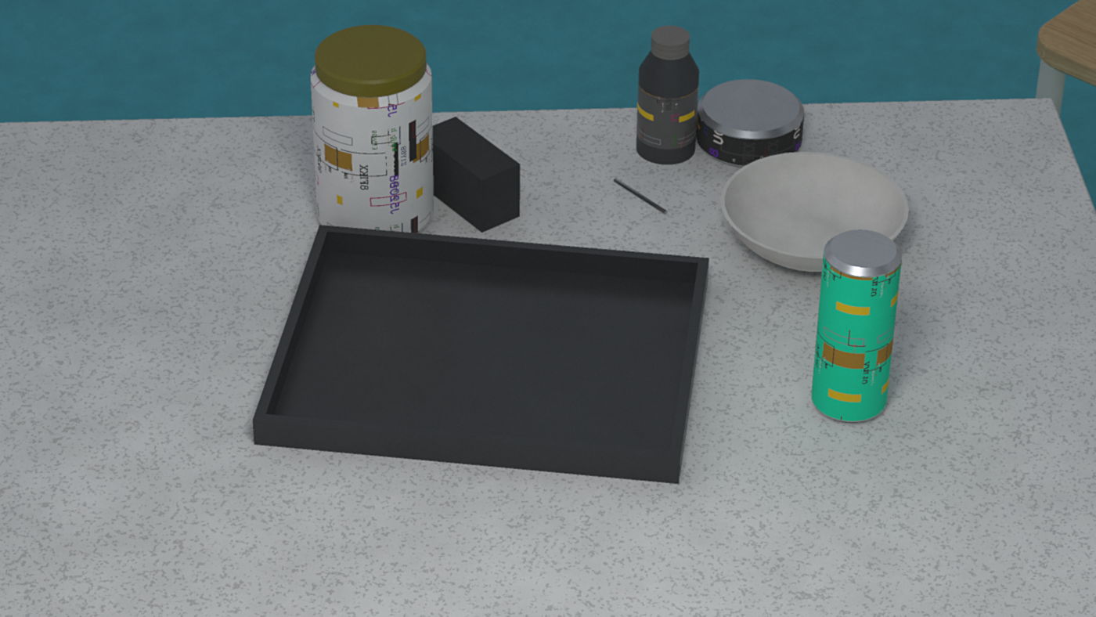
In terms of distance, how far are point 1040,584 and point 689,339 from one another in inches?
12.64

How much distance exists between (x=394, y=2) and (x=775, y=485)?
6.874 ft

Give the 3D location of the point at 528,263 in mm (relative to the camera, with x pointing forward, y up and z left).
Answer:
(2090, 34, 15)

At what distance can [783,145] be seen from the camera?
220.1 cm

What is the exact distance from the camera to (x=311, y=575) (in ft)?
5.979

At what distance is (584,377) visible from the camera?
6.522 ft

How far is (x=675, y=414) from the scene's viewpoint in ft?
6.317

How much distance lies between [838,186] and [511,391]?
1.138 ft

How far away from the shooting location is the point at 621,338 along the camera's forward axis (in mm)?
2025

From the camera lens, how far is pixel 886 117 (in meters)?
2.273

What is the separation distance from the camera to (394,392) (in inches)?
77.63

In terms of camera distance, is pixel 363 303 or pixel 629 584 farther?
pixel 363 303

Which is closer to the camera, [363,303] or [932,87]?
[363,303]

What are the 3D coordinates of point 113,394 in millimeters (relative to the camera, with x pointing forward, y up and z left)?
(1972, -61, 307)

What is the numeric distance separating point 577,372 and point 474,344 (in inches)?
3.16

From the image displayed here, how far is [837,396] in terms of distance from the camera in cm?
193.9

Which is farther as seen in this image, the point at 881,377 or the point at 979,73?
the point at 979,73

